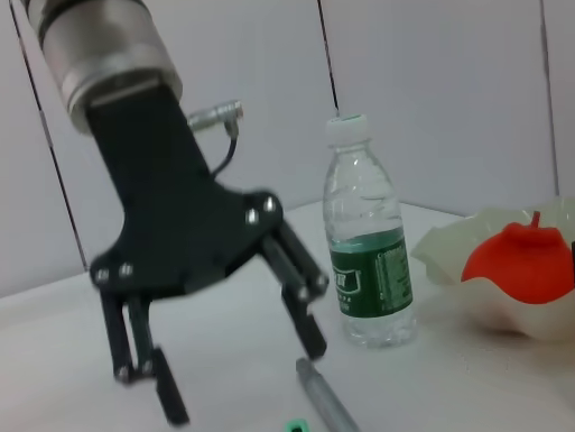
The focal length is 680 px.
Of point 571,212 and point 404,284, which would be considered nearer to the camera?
point 404,284

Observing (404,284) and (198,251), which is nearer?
(198,251)

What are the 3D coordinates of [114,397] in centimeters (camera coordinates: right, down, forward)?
(-13.3, 14.0, 53.1)

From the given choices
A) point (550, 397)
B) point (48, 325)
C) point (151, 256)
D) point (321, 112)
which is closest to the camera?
point (151, 256)

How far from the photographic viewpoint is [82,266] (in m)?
0.894

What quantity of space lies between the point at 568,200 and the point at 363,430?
0.311m

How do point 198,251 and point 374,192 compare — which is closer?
point 198,251

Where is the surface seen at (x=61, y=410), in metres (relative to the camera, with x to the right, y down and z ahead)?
(-0.173, 0.148, 0.528)

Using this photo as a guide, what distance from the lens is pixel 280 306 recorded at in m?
0.645

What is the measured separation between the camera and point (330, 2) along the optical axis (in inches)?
37.01

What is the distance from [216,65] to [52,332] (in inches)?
16.41

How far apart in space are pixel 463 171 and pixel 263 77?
1.038ft

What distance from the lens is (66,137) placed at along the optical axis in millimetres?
862

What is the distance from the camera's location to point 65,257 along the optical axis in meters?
0.886

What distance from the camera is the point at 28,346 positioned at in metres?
0.671

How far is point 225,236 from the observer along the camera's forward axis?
0.358 metres

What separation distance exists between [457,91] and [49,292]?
0.535 m

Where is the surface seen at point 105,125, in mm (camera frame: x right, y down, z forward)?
(-99, -49, 373)

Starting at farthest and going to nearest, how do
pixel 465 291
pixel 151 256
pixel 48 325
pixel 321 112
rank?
pixel 321 112, pixel 48 325, pixel 465 291, pixel 151 256

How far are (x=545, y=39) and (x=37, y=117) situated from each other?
23.13 inches

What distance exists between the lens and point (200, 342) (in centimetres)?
60.2

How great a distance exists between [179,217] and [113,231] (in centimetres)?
57.2

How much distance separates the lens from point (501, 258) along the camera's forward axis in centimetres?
50.4
